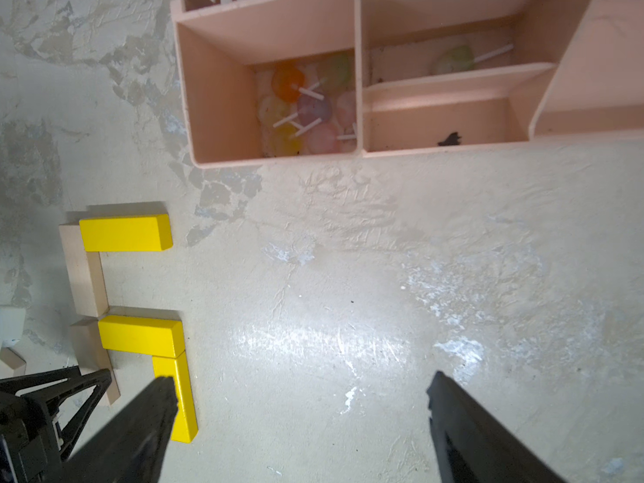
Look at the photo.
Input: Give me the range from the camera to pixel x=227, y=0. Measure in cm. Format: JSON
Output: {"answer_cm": 16.6}
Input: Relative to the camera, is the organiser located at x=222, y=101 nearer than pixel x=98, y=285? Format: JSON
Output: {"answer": true}
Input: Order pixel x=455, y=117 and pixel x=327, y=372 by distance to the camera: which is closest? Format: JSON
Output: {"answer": "pixel x=455, y=117"}
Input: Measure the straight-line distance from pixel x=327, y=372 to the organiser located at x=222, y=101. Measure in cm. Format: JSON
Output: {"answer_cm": 21.7}
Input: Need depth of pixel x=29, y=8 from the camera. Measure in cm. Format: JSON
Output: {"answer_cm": 24.6}
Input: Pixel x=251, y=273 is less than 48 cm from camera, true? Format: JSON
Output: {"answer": true}
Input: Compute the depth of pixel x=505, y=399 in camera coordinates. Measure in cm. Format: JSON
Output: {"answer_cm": 23.6}
